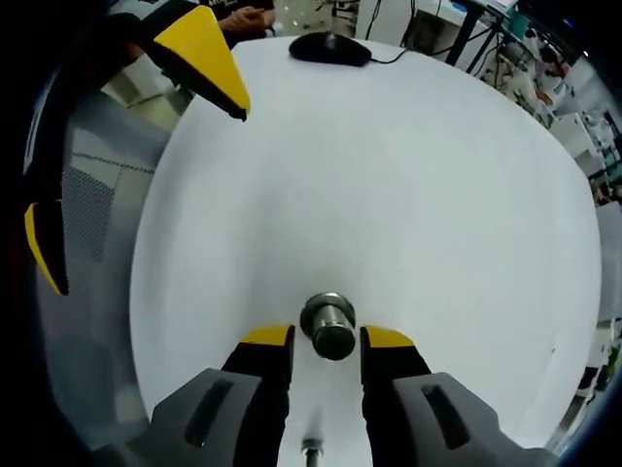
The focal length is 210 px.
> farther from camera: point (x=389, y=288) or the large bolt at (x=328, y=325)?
Point (x=389, y=288) is deeper.
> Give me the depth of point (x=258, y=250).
Looks like 5.9 inches.
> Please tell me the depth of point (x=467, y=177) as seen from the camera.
Maybe 6.5 inches.
